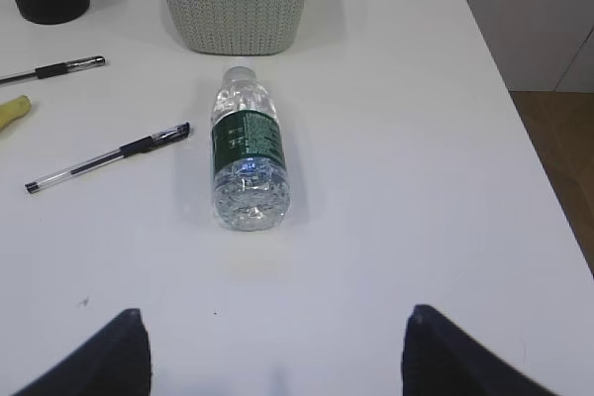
Query: what's the side-to-side gap from the fingers to the basket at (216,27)
In cm, please.
Result: left 5.0
Query: How far above or below the gripper's pointing line is the basket in the wrist camera image in cm?
Result: up 4.5
